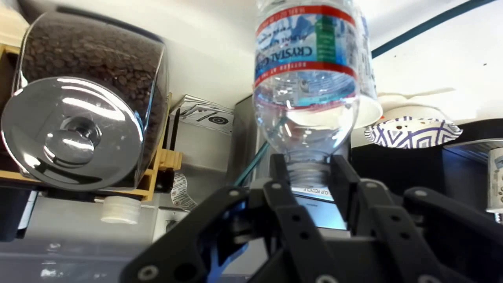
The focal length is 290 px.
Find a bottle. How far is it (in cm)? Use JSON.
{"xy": [306, 89], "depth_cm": 15.7}
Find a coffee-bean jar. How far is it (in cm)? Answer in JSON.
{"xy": [84, 113], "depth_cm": 29.0}
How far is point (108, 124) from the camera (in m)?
0.30
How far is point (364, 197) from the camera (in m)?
0.12
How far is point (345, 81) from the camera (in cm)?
15.7
